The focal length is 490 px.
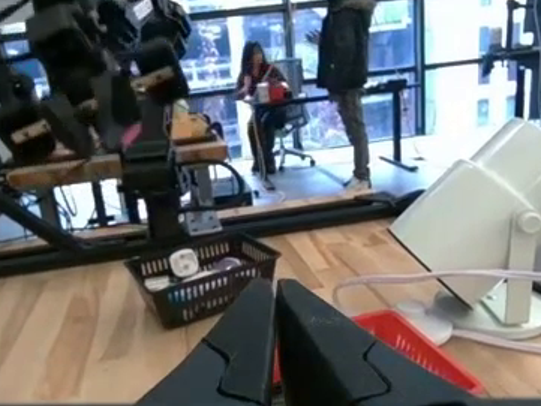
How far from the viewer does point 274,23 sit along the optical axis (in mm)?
3897

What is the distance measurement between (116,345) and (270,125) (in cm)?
330.3

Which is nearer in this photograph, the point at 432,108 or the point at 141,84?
the point at 141,84

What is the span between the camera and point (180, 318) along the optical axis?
502mm

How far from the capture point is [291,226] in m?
0.768

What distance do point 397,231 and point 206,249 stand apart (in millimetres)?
244

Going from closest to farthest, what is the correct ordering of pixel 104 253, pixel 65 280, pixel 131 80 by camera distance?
pixel 131 80 < pixel 65 280 < pixel 104 253

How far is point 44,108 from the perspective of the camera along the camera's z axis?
0.426m

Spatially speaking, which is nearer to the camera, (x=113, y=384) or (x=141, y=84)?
(x=113, y=384)

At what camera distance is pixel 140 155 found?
2.187ft

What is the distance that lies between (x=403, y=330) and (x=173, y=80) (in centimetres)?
31.4

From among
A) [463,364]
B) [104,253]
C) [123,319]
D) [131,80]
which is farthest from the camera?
[104,253]

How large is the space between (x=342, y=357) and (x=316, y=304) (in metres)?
0.020

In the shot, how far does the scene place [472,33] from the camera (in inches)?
160.61

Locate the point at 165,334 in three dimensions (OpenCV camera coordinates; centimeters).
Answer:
(-11.0, 13.7, 49.6)

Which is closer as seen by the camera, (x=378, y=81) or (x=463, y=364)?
(x=463, y=364)

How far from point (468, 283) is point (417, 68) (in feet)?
13.109

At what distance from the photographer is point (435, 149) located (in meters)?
4.009

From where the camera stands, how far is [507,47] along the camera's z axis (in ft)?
12.287

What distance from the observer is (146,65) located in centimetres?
46.7

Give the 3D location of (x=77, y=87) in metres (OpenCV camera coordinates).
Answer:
(-0.182, -0.108, 0.449)

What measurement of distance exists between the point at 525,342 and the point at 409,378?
433mm

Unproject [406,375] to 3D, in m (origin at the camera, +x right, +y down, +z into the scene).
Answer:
(0.018, 0.023, 0.065)
